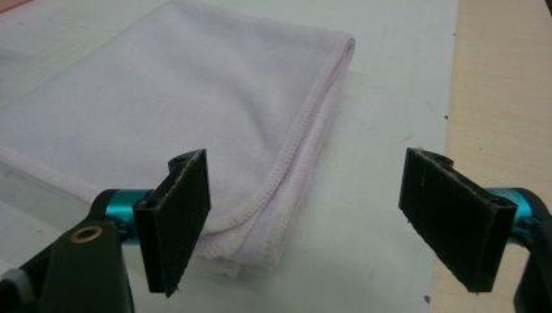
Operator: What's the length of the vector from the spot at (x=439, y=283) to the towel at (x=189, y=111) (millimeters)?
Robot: 165
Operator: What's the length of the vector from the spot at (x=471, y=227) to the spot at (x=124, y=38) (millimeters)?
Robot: 249
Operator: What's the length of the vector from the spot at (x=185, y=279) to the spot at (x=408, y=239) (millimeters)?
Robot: 111
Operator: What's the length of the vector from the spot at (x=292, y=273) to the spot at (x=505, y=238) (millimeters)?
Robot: 91
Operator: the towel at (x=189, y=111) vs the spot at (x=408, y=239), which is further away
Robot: towel at (x=189, y=111)
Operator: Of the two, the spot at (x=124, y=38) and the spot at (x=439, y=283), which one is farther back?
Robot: spot at (x=124, y=38)
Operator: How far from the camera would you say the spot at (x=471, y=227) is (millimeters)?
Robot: 67
